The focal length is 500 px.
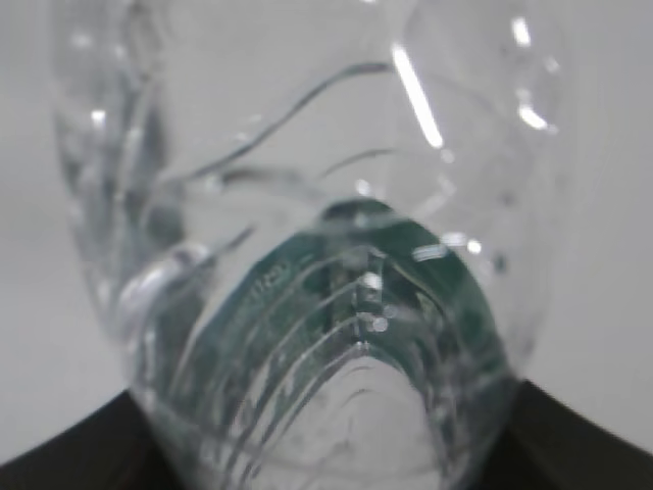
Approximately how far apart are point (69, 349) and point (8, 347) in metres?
0.044

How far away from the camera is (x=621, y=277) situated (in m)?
0.293

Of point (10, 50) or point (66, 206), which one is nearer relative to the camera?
point (10, 50)

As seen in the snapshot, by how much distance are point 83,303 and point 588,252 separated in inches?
12.39

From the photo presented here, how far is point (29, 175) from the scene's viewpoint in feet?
0.855

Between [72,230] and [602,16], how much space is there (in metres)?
0.324

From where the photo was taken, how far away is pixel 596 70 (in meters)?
0.284

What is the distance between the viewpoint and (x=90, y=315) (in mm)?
329

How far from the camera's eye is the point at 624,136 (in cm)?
27.9

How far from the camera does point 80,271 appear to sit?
1.016 ft

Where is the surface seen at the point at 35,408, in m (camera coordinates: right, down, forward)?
(-0.184, 0.114, 0.316)

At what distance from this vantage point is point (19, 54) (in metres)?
0.236

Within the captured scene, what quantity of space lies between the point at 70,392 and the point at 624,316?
35.4 cm

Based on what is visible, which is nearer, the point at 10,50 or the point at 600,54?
the point at 10,50

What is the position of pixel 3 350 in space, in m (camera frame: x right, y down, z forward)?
(-0.182, 0.069, 0.282)

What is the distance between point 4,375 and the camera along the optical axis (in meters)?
0.288

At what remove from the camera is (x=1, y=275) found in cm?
26.6

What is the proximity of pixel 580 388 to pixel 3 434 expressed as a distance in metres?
0.354

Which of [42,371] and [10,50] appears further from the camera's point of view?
[42,371]

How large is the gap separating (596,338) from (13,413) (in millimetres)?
354

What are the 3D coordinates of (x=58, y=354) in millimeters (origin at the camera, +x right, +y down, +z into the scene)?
(-170, 80, 317)
